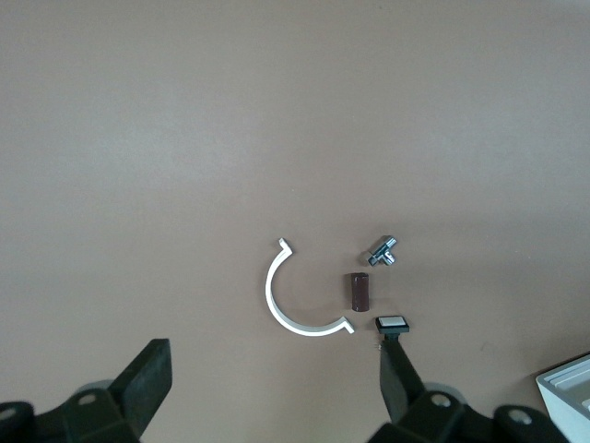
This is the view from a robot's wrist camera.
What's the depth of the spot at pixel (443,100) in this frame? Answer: About 581 mm
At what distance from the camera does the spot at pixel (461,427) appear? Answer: About 97 mm
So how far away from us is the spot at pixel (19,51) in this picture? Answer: About 555 mm
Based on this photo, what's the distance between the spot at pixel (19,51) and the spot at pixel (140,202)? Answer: About 294 mm
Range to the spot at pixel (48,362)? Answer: About 622 mm
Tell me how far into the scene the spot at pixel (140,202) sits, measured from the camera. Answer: About 591 mm
